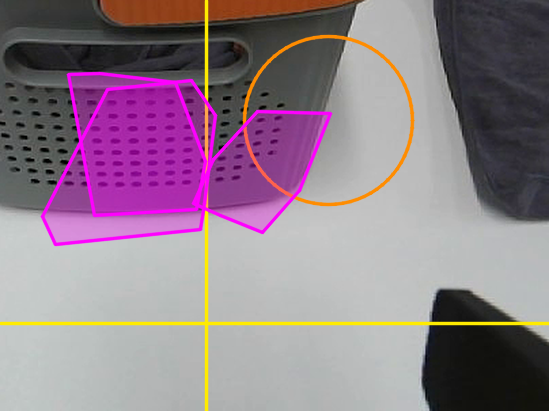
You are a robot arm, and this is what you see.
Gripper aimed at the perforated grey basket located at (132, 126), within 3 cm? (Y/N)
N.

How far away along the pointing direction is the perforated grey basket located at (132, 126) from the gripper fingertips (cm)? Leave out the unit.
25.1

